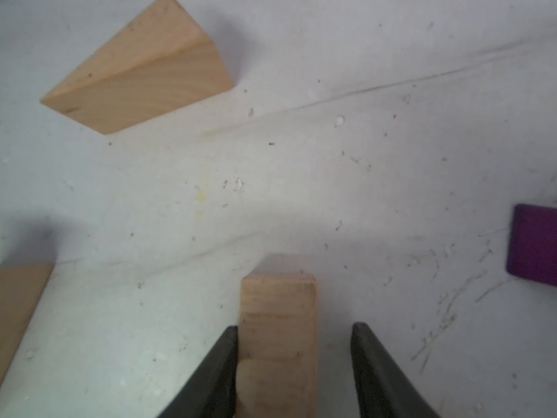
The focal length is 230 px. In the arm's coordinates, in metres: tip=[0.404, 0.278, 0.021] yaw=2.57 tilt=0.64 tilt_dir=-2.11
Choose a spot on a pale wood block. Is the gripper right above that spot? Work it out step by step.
Pale wood block: at (277, 369)
Going straight down, the gripper lands at: (296, 339)
Gap right in the image ≈ -0.007 m
Gap up in the image ≈ -0.004 m
Image right, in the arm's axes = (cos(yaw), sin(yaw)) = (cos(2.57), sin(2.57)) = (-0.841, 0.541)
Image up, in the arm's axes = (-sin(yaw), cos(yaw)) = (-0.541, -0.841)
Move = gap right · image right + gap up · image up = -0.007 · (-0.841, 0.541) + (-0.004) · (-0.541, -0.841) = (0.008, 0.000) m
Target = tip + move = (0.404, 0.278) + (0.008, 0.000) = (0.412, 0.278) m
Length of the move = √(0.008² + 0.000²) = 0.008 m
Lined up (within 0.02 m)? 0.008 < 0.02, so yes
